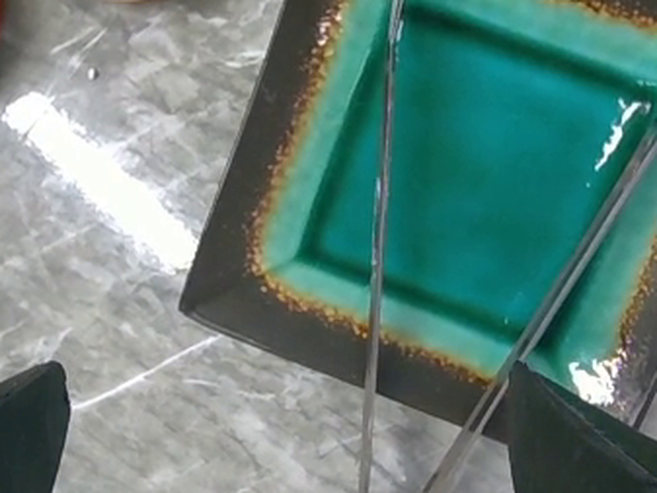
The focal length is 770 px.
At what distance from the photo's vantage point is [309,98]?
337 millimetres

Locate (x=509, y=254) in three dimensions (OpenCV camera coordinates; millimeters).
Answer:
(80, 4, 341)

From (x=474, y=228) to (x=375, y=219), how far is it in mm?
44

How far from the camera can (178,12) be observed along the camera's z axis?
35.9cm

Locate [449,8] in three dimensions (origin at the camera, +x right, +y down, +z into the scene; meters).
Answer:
(0.051, -0.100, 0.331)

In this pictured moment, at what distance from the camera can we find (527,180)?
337 millimetres

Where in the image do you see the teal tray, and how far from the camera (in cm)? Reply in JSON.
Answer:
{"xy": [250, 186], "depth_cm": 33.9}

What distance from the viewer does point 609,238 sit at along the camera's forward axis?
1.092 feet

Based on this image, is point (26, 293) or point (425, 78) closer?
point (425, 78)

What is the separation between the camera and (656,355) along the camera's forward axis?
0.326m

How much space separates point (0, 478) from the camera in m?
0.116

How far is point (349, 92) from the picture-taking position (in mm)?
340

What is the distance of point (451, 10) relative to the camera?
0.331 metres

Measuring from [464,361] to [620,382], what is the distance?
0.219ft

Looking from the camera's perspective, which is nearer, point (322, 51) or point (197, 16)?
point (322, 51)

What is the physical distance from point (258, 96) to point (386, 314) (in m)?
0.111
